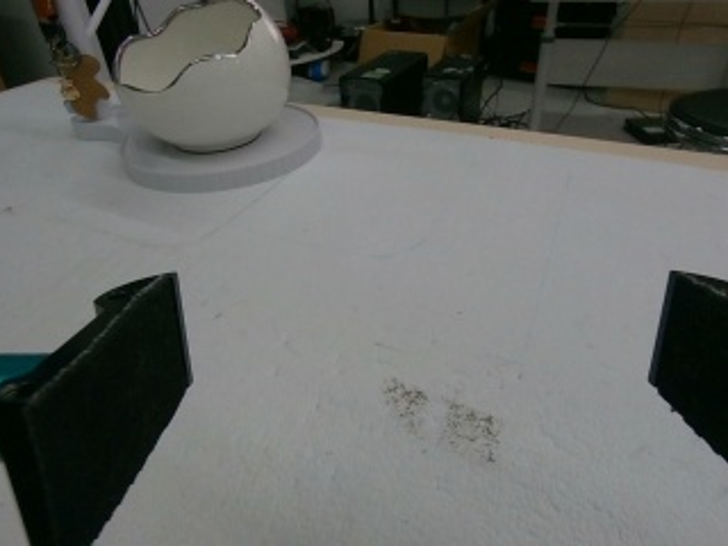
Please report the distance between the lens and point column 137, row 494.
17.8cm.

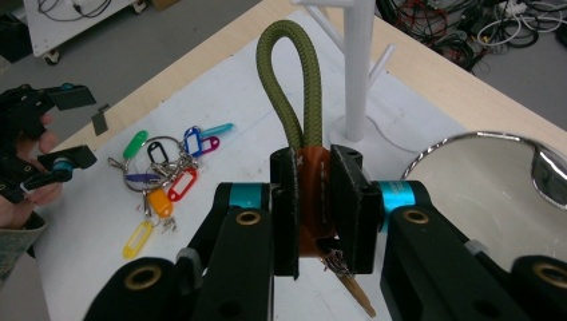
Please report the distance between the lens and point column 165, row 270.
5.5cm.

